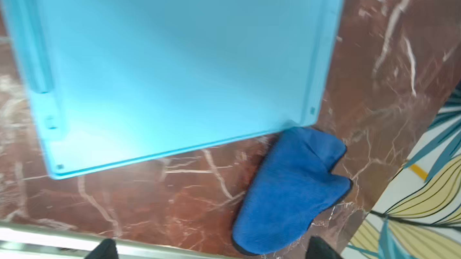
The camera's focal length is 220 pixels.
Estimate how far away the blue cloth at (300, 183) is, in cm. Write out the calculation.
Physical span ≈ 18.1 cm
Edge pixels: (254, 253), (332, 135)
Apparent span = sqrt((332 - 254)^2 + (253 - 135)^2) = 141 px
Distance = focal length * physical span / apparent span = 220 * 18.1 / 141 = 28.2 cm
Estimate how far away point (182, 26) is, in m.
0.18
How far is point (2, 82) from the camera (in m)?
0.14
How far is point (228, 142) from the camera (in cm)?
24.1
